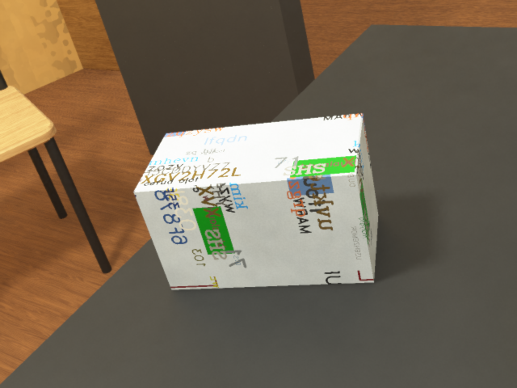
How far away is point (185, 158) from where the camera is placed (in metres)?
0.395

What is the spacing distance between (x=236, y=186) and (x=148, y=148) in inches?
81.18

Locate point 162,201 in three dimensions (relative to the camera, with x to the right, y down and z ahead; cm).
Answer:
(-5.3, 0.4, 37.9)

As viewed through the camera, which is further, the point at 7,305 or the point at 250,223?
the point at 7,305

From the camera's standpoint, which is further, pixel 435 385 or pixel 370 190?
pixel 370 190

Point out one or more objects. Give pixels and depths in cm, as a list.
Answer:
- box (263, 204): 36.8 cm

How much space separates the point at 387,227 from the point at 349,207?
75mm

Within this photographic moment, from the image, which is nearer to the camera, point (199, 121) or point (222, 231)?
point (222, 231)

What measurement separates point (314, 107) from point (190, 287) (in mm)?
224

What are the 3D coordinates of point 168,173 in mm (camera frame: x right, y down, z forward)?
(-51, -12, 386)

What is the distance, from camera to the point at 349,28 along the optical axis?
9.683ft

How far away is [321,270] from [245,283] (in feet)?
0.156

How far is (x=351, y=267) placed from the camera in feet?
1.256

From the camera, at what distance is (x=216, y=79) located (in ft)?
6.581

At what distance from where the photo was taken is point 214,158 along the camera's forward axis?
38.8 centimetres

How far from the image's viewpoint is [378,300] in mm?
375

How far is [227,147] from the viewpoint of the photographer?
0.395m

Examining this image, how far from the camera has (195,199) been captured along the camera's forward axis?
374 millimetres
